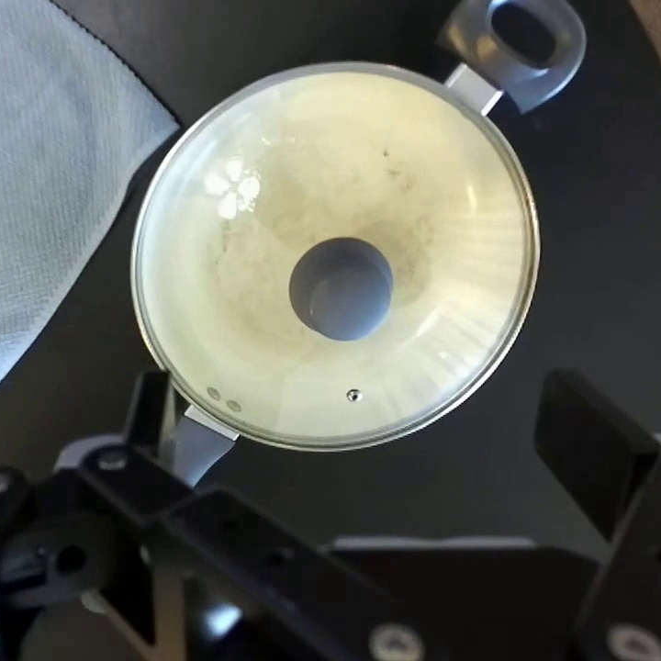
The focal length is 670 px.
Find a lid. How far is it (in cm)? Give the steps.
Location: (336, 249)
Edge pixels: (132, 256), (537, 256)
Apparent span = 537 - 132 = 405 px
Real span: about 26.7 cm
Distance from the camera = focal length * real span / apparent span = 670 * 26.7 / 405 = 44.2 cm
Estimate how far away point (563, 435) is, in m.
0.149
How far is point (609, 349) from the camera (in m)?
0.555
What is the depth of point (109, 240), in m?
0.509
